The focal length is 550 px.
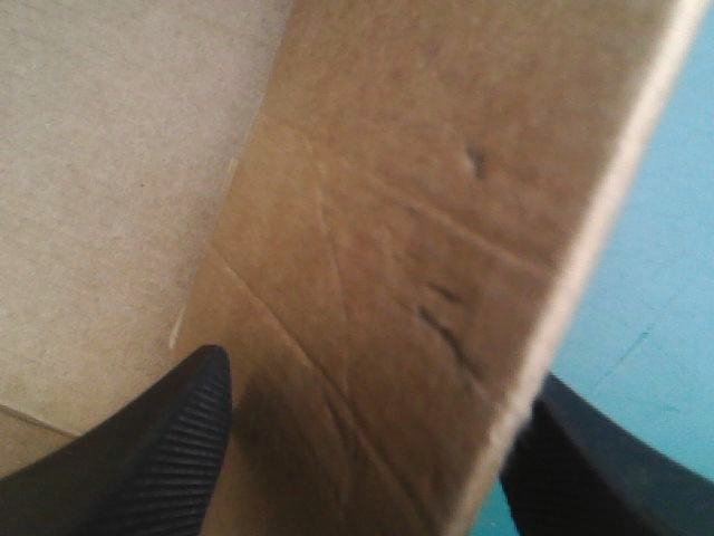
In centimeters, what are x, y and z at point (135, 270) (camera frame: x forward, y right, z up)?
(18.3, -7.3, -1.0)

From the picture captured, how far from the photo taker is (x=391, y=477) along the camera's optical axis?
0.308 ft

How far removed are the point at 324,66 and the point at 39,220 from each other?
111 mm

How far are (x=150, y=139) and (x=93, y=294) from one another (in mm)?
56

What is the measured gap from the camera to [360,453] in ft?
0.33

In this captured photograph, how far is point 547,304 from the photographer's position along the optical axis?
0.256 feet

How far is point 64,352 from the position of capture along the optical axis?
190 mm

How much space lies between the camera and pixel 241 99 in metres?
0.17

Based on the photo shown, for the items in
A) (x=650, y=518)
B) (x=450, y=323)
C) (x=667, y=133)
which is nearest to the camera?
(x=650, y=518)

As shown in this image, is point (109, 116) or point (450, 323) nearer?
point (450, 323)

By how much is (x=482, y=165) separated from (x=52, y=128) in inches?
5.72

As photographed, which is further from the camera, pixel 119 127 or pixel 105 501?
pixel 119 127

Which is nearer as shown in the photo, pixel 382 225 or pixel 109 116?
pixel 382 225

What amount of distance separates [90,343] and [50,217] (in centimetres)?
4.4

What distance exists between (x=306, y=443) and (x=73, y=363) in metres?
0.12

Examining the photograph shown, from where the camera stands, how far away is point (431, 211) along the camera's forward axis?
97 millimetres

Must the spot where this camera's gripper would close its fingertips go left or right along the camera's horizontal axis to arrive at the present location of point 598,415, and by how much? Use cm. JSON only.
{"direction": "right", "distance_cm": 3.9}

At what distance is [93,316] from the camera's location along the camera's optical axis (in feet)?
0.61

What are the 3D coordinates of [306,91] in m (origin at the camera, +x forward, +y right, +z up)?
(0.142, -0.013, 0.039)

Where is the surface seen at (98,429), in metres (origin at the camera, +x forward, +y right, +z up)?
(0.084, -0.039, -0.028)

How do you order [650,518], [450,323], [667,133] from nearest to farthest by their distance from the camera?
[650,518], [450,323], [667,133]

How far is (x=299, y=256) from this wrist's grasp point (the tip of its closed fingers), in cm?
3.3

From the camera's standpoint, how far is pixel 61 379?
0.629 ft

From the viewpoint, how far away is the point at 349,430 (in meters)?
0.10

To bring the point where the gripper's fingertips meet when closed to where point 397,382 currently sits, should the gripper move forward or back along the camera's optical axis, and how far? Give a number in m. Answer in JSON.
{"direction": "back", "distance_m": 0.026}

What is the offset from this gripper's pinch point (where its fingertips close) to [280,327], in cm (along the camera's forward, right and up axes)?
(0.6, -1.9, 1.2)

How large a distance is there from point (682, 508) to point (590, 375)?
0.12 meters
